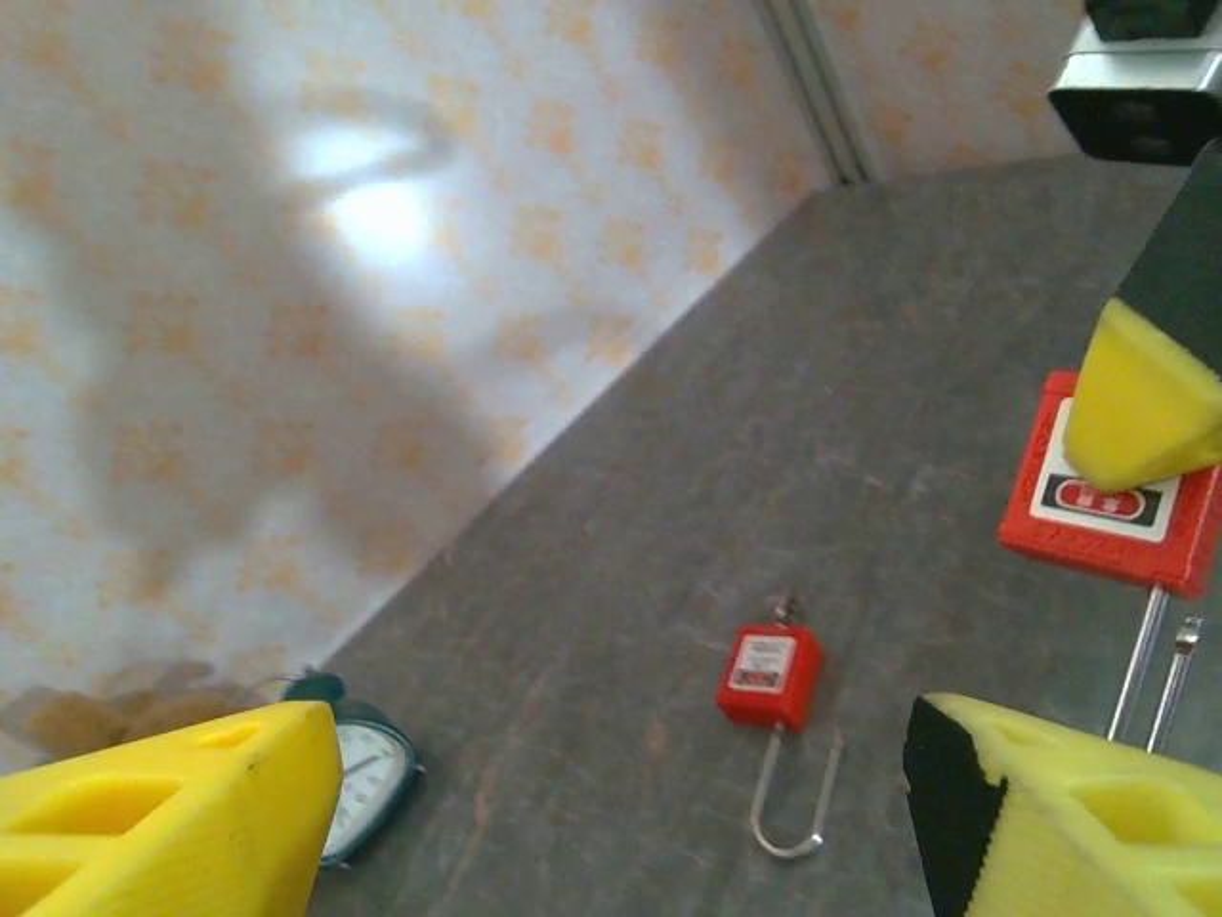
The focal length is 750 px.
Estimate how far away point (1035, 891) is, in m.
0.064
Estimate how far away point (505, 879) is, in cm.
37.9
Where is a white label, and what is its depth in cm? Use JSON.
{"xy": [760, 667], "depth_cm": 36.4}
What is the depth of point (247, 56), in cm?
53.8
